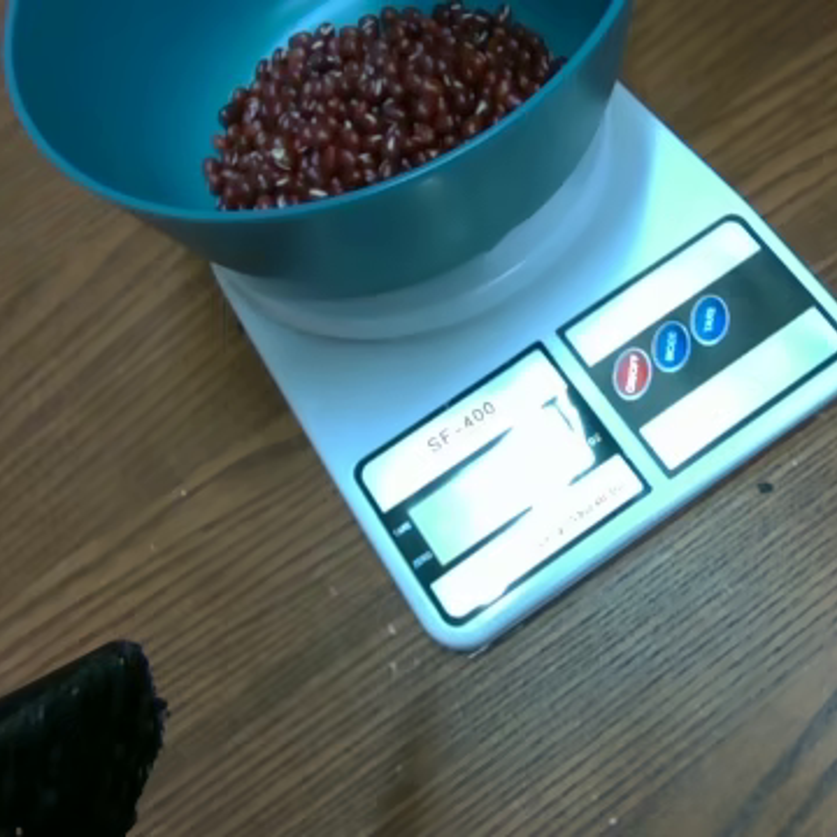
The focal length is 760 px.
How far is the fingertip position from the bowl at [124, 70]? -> The fingertips are 226 mm from the bowl at [124, 70].
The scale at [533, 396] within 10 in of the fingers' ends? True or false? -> true
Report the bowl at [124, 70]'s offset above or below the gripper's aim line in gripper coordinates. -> The up/down move of the end effector in its own frame that lines it up with the bowl at [124, 70] is 68 mm up.
